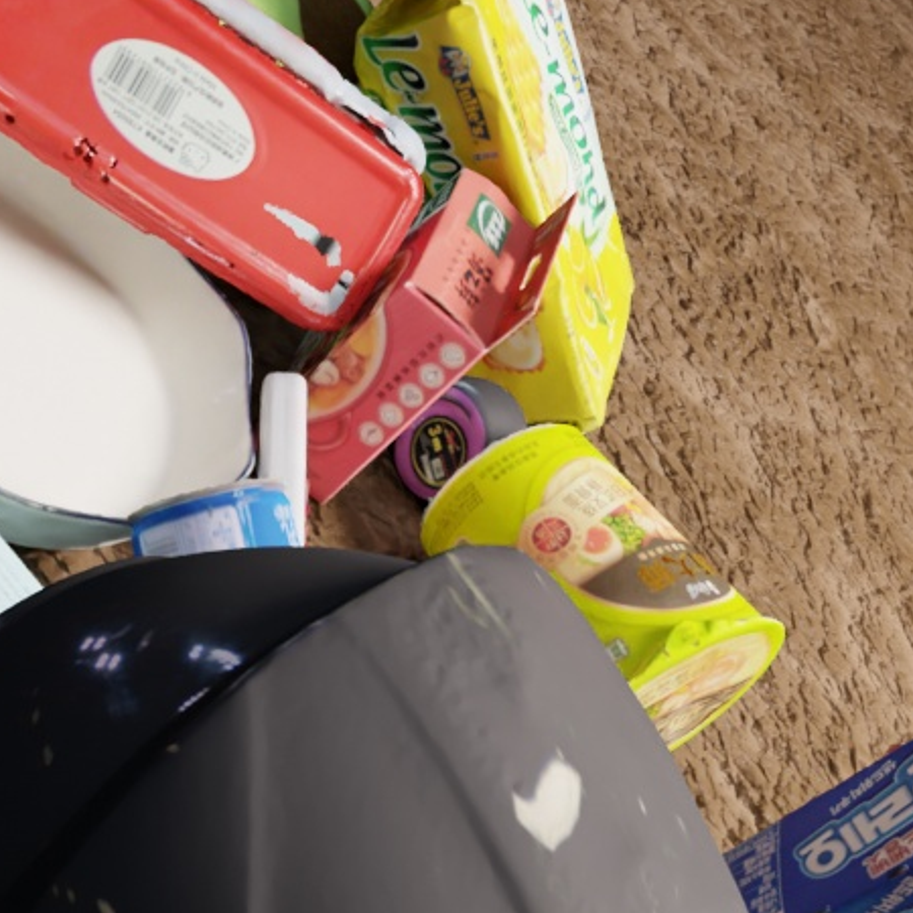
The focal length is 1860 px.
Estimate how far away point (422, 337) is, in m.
0.732
